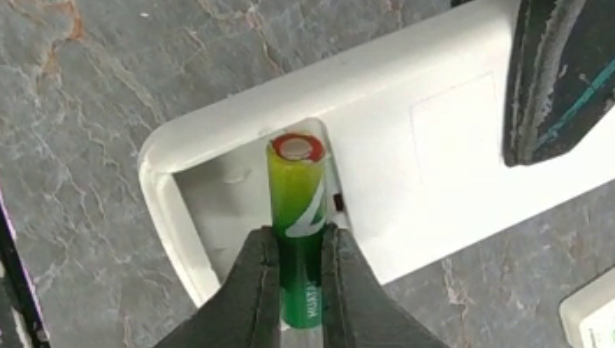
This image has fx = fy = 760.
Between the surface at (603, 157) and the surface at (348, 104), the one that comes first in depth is the surface at (348, 104).
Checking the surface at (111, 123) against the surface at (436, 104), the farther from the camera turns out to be the surface at (111, 123).
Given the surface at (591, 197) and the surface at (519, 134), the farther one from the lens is the surface at (591, 197).
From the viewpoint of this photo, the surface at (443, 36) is 13.8cm away.
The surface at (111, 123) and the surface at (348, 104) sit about 15.5cm from each other.
